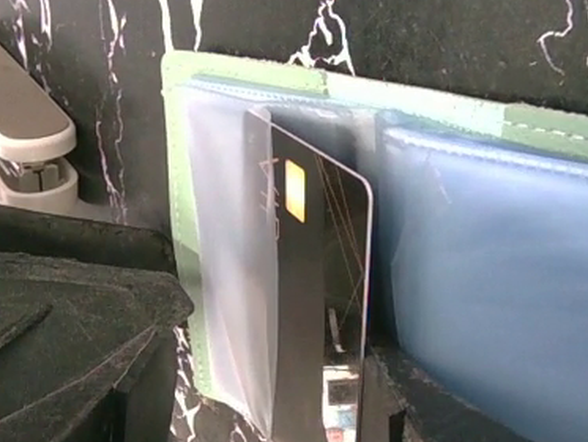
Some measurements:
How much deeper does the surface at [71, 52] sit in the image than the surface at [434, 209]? 11.7 cm.
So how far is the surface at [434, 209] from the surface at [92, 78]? 15.0 cm.
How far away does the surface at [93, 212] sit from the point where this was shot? 26.1 cm.
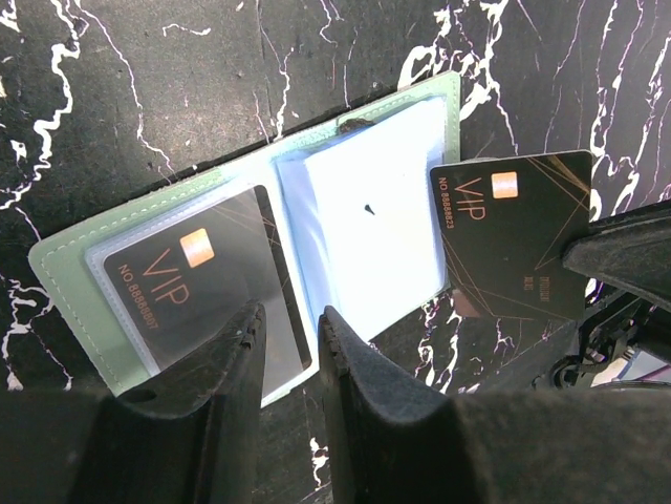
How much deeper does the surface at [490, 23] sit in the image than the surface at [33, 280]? 6.3 cm.
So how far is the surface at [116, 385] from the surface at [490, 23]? 19.0 cm.
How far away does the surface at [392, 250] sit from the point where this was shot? 18.3 cm.
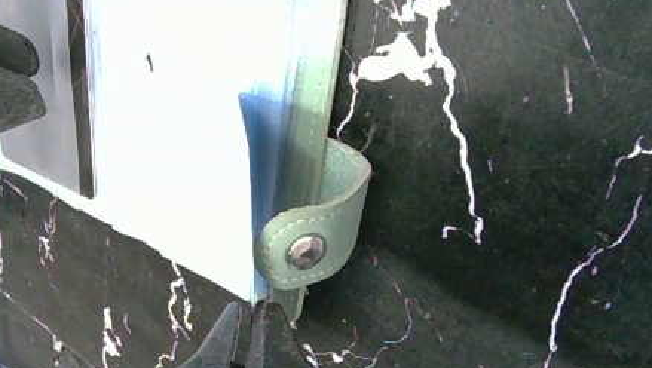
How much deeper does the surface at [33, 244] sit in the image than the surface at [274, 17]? 11.8 cm.
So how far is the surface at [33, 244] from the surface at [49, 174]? 6.1 cm.
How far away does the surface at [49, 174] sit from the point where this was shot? 23.9 cm.
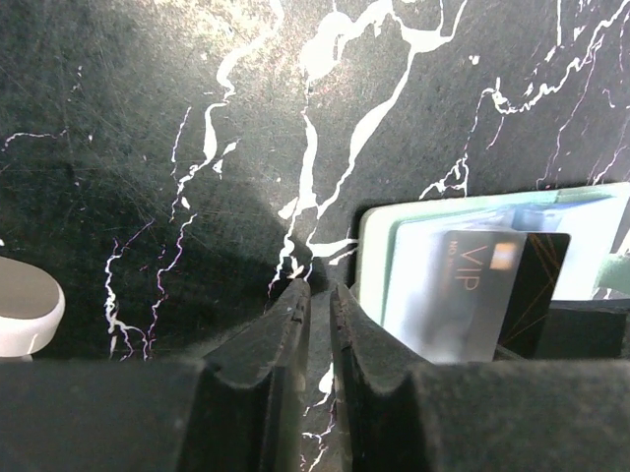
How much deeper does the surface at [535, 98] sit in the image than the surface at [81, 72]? 6.5 cm.
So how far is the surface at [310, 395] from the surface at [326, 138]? 10.4 cm.
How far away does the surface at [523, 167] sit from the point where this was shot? 17.7 cm.
